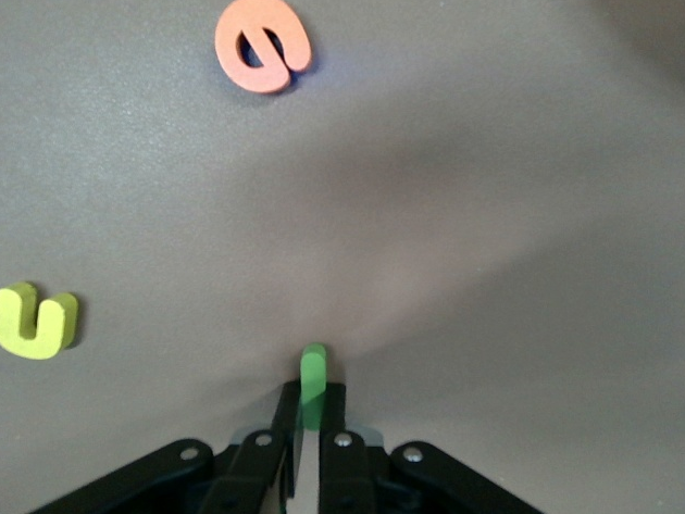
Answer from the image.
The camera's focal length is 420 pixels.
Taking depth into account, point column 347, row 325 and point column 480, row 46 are 9.9 centimetres apart.
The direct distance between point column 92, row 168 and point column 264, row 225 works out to 5.8 centimetres.
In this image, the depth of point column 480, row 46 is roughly 12.4 centimetres.
